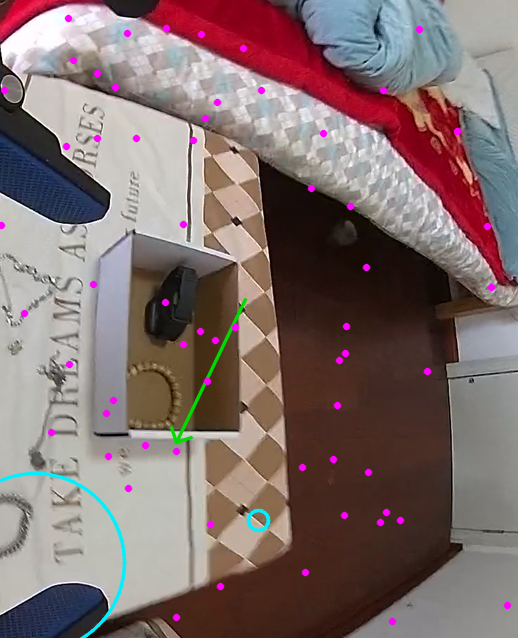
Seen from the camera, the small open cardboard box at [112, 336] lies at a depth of 36 cm.
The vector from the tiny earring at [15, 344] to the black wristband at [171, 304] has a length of 15 cm.
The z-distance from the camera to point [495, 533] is 176 cm.
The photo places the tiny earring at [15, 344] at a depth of 34 cm.
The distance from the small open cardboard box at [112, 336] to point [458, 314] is 207 cm.
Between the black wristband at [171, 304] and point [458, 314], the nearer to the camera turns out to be the black wristband at [171, 304].
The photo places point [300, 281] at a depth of 138 cm.
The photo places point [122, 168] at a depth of 46 cm.
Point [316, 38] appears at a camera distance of 74 cm.
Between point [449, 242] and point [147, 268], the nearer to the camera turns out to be point [147, 268].
